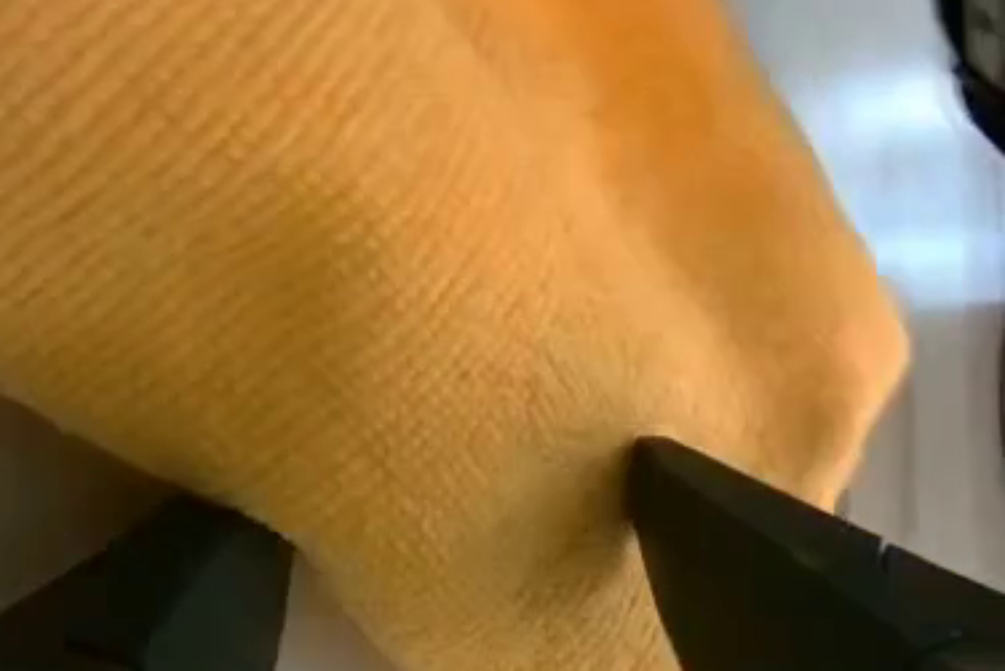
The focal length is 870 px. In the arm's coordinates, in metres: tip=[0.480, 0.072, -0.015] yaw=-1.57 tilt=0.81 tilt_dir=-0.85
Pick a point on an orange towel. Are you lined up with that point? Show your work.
Orange towel: at (461, 463)
Where the gripper would land if lowered straight down: (486, 478)
Offset right in the image ≈ -0.013 m
Offset up in the image ≈ 0.002 m
Image right, in the arm's axes = (cos(yaw), sin(yaw)) = (cos(-1.57), sin(-1.57)) = (0.001, -1.000)
Image up, in the arm's axes = (-sin(yaw), cos(yaw)) = (1.000, 0.001)
Move = offset right × image right + offset up × image up = -0.013 × (0.001, -1.000) + 0.002 × (1.000, 0.001) = (0.002, 0.013) m
New position = tip + move = (0.480, 0.072) + (0.002, 0.013) = (0.482, 0.085) m
Length of the move = √(0.002² + 0.013²) = 0.013 m
Lined up (within 0.02 m)? 0.013 < 0.02, so yes
